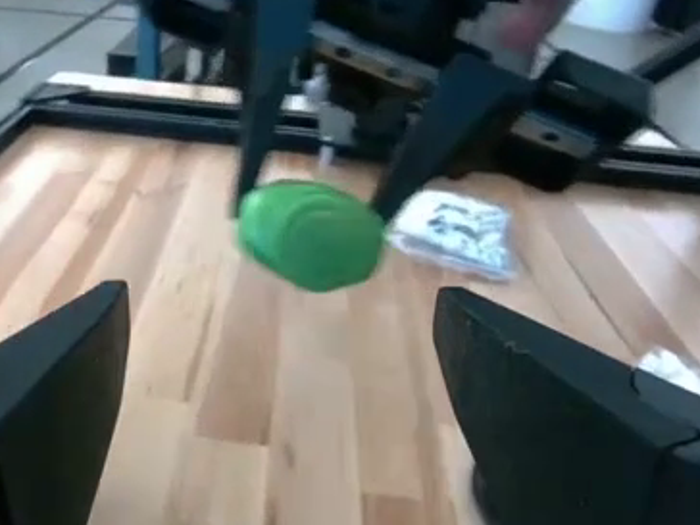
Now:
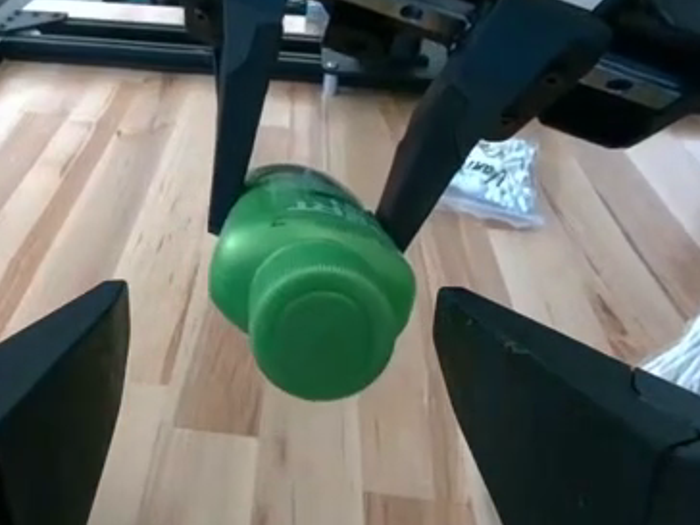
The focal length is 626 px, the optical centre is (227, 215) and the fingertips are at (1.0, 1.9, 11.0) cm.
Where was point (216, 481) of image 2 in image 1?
[232, 484]
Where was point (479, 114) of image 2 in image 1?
[439, 143]
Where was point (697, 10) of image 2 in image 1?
[598, 79]
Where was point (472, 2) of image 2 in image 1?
[437, 67]
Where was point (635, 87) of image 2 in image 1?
[561, 139]
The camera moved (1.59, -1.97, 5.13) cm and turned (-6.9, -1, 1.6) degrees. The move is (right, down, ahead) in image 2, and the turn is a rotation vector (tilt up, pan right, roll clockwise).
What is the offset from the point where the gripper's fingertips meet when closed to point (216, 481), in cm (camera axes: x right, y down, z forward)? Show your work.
Match in image 1: (232, 484)
Lens distortion: small
Corrected for the turn = (232, 484) rotated by (6.9, 1, -1.6) degrees = (249, 398)
Parallax in y = 398 - 481 = -83 px
Pixels from centre = 398 - 215 = 183 px
Depth = (focal length * move down - pixels from centre * move ahead) / parallax = (626 * (-1.97) - 183 * 5.13) / (-83) = (-1233.22 - 938.79) / (-83) = -2172.01 / (-83) = 26.2 cm
Right of the camera = (x - centre x) * depth / focal length = (216 - 227) * 26.2 / 626 = -0.5 cm
Down from the camera = (y - centre y) * depth / focal length = (481 - 215) * 26.2 / 626 = 11.1 cm
From the fingertips = (right, down, depth) - fingertips = (-0.5, 11.1, 26.2) - (1.0, 1.9, 11.0) = (-1.5, 9.2, 15.2) cm
Between the fingers? no
